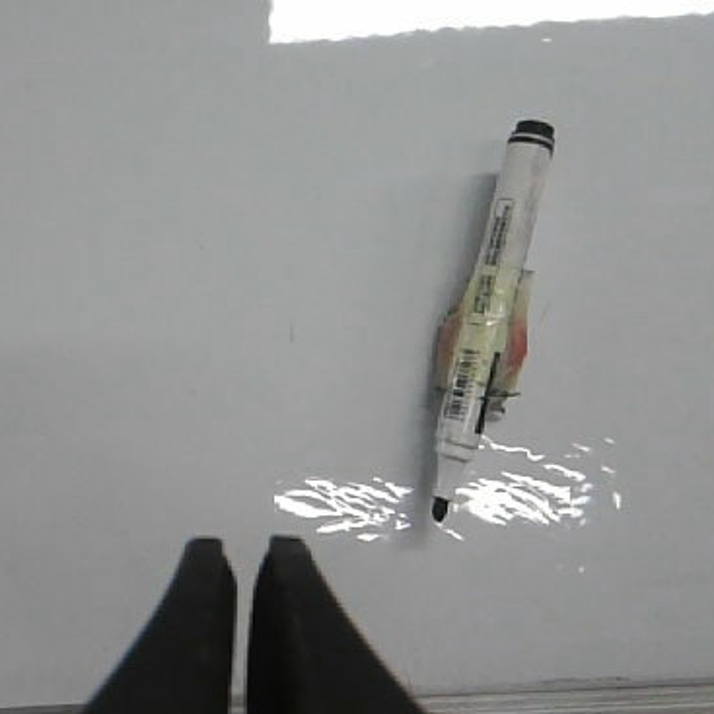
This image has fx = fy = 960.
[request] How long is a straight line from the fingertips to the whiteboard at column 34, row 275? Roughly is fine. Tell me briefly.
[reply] Right now, the whiteboard is 24cm from the gripper tips.
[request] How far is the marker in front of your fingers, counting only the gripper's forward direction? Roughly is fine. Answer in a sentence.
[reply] The forward distance from the fingertips along the tool axis to the marker is 19cm.
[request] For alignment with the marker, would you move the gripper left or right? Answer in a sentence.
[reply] To bring the tool in line with the marker, nudge it right.
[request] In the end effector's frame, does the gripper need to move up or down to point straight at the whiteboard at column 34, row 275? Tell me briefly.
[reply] It's down in the gripper's frame.
